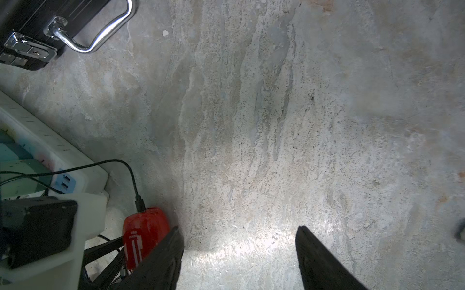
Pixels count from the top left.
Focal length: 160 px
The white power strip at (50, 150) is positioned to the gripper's left.
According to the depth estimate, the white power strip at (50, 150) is twenty-two centimetres from the camera.
